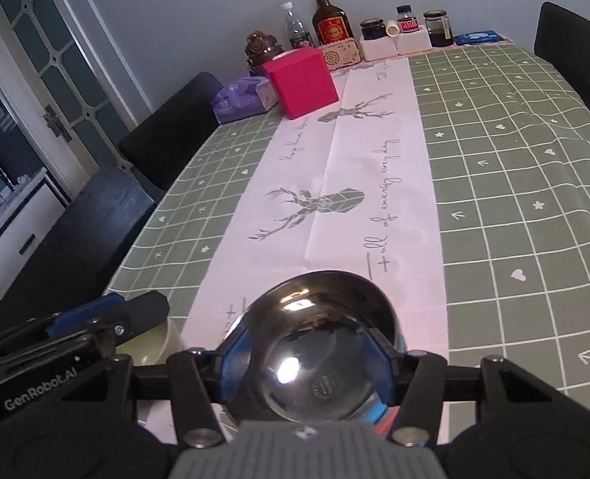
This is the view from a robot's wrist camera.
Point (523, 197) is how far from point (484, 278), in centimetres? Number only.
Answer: 12.9
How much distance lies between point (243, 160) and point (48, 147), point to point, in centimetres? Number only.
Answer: 158.3
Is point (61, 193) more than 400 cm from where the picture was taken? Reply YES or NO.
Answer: NO
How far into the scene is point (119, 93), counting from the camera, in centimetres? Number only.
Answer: 119.1
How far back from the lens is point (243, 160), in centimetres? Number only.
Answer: 65.9
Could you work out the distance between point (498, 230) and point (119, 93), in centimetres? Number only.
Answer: 137.3
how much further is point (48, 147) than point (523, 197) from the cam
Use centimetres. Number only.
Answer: 121.3
